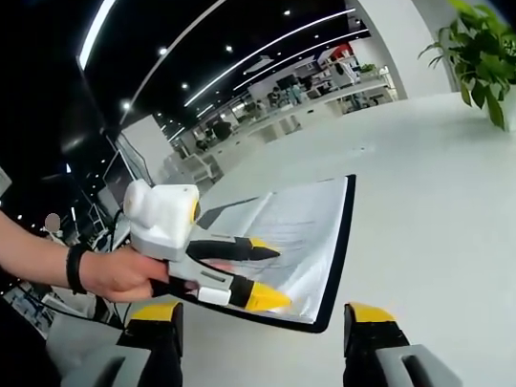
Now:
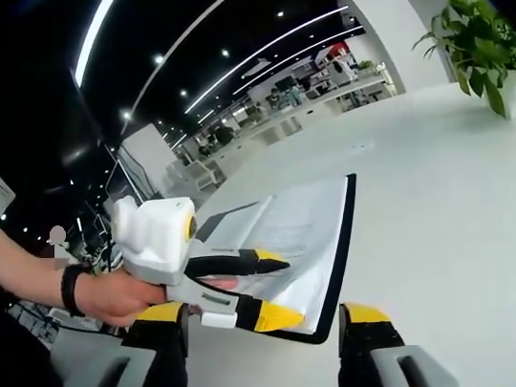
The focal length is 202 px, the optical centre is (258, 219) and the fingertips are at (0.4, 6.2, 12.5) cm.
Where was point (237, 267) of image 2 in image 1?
[233, 252]
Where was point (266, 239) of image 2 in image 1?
[266, 233]
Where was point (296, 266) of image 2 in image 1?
[295, 258]
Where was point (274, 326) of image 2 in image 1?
[266, 306]
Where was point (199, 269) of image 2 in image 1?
[198, 252]
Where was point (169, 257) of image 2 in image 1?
[175, 235]
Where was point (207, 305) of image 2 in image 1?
[205, 280]
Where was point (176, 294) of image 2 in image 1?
[177, 270]
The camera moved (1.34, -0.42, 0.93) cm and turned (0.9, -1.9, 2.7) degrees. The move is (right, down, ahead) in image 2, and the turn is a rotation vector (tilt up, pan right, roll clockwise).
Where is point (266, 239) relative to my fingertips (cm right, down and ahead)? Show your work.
Same point in image 1: (266, 233)
Lens distortion: small
Without the rotation = (266, 233) rotated by (-0.9, 1.9, -2.7) degrees = (273, 236)
Disparity in x = 273 - 266 = 7 px, too small to triangulate
Depth by eye ≈ 34.4 cm
Right of the camera ≈ 1.2 cm
Down from the camera ≈ 3.4 cm
Offset = (right, down, depth) - fingertips = (1.2, 3.4, 34.4) - (0.4, 6.2, 12.5) = (0.8, -2.8, 21.9) cm
Between the fingers? no
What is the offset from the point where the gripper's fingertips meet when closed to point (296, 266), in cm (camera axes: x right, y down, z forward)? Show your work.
Same point in image 1: (295, 258)
Lens distortion: small
Without the rotation = (295, 258) rotated by (-0.9, 1.9, -2.7) degrees = (304, 260)
Disparity in x = 304 - 296 = 8 px, too small to triangulate
Depth by eye ≈ 24.8 cm
Right of the camera ≈ 4.8 cm
Down from the camera ≈ 5.9 cm
Offset = (right, down, depth) - fingertips = (4.8, 5.9, 24.8) - (0.4, 6.2, 12.5) = (4.4, -0.3, 12.3) cm
Between the fingers? no
